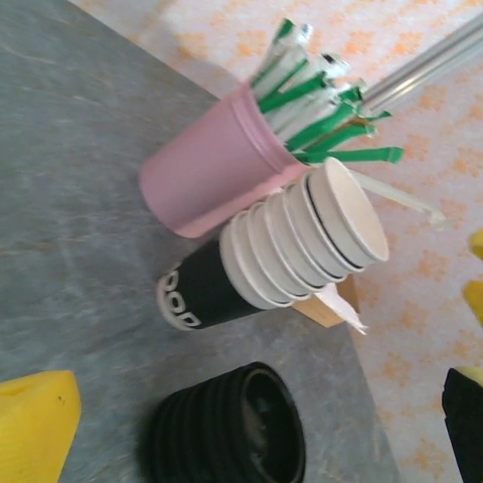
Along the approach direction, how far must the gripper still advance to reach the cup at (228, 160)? 291mm
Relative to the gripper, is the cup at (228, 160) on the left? yes
